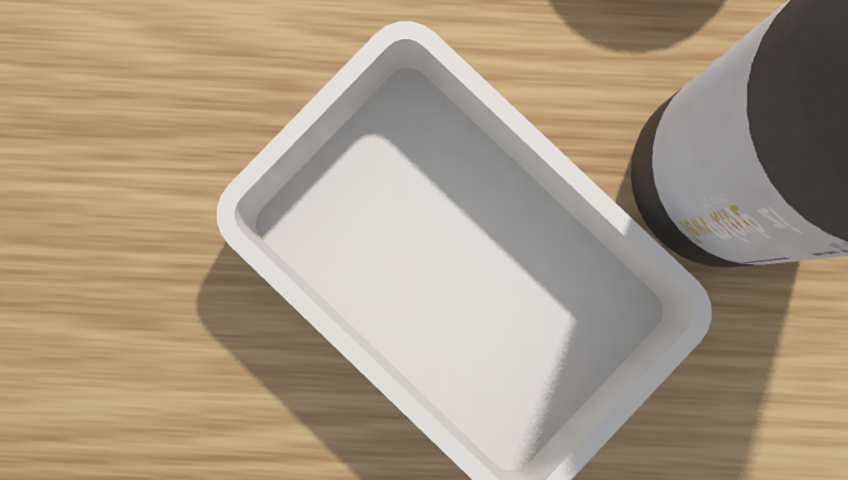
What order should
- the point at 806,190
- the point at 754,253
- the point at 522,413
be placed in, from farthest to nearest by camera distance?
the point at 522,413 > the point at 754,253 > the point at 806,190

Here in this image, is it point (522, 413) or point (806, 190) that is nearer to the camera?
point (806, 190)

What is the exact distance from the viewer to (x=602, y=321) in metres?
0.411

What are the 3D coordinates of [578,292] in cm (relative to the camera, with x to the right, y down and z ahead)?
(6.2, 2.1, 41.2)

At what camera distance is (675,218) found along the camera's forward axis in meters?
0.371

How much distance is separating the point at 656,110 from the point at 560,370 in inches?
4.37

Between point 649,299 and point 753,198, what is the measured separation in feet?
0.429

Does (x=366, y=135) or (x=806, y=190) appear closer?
(x=806, y=190)

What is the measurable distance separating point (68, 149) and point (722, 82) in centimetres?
26.1

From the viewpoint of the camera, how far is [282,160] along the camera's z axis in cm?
37.5

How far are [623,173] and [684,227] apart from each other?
56 mm

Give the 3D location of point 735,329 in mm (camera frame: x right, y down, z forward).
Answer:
(125, 36, 414)

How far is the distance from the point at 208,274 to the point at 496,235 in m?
0.117

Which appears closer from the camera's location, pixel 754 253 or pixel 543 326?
pixel 754 253

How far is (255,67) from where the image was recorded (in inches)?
16.53

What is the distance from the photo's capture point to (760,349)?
1.356 feet

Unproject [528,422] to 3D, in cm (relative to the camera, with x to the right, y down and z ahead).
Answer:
(4.1, 7.2, 40.9)

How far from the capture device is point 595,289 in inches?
16.21

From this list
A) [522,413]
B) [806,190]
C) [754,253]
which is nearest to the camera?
[806,190]

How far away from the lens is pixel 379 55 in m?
0.371

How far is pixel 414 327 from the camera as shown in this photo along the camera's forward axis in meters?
0.411

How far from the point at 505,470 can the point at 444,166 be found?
12.3 cm

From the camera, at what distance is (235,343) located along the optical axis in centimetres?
41.3
